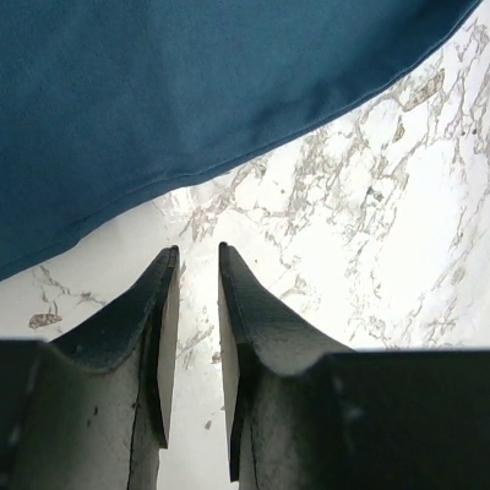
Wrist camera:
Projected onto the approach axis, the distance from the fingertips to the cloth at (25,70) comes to 3 centimeters.
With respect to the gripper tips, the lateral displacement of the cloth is 5 centimeters left.
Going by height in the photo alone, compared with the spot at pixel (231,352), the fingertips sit higher.
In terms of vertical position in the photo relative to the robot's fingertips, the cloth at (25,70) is further up.
